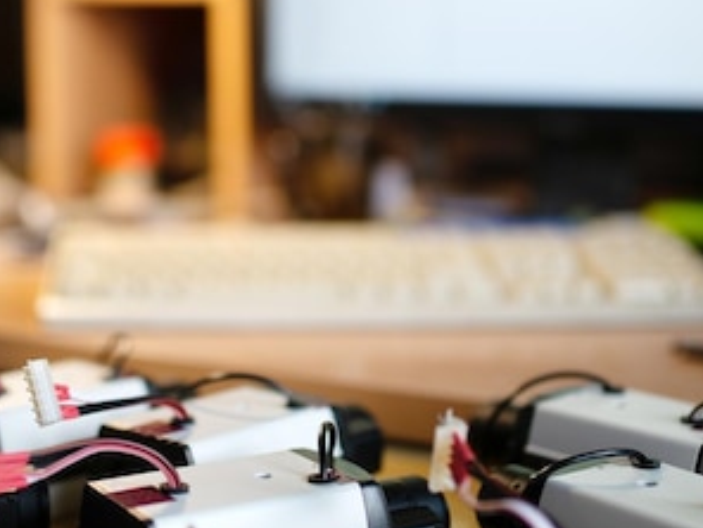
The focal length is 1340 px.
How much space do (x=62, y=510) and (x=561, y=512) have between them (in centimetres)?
22

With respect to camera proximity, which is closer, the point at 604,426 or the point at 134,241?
the point at 604,426

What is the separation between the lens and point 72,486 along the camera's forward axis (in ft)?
2.04

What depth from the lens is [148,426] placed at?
2.12 feet

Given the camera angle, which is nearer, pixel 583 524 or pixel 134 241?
pixel 583 524

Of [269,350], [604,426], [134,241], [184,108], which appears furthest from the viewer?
[184,108]

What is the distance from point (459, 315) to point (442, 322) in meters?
0.01

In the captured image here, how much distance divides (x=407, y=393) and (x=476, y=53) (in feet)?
1.77

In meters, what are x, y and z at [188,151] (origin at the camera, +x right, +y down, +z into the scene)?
(-0.20, -0.14, 1.64)

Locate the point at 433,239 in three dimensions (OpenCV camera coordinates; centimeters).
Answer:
(7, -2, 117)

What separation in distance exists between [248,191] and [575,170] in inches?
13.6

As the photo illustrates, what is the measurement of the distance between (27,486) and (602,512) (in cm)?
24

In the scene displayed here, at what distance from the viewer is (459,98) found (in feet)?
4.29

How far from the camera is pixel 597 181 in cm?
136

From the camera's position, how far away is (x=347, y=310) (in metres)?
1.00

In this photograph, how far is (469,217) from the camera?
1351 mm

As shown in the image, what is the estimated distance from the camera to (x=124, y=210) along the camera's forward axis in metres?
1.39

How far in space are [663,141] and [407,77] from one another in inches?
15.0

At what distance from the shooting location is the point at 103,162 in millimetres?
1468

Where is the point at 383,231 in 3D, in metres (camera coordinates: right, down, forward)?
(0.03, -0.03, 1.24)

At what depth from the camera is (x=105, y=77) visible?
1.55 metres

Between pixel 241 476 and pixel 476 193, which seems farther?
pixel 476 193

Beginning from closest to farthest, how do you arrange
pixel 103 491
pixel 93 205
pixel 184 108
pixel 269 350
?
pixel 103 491
pixel 269 350
pixel 93 205
pixel 184 108
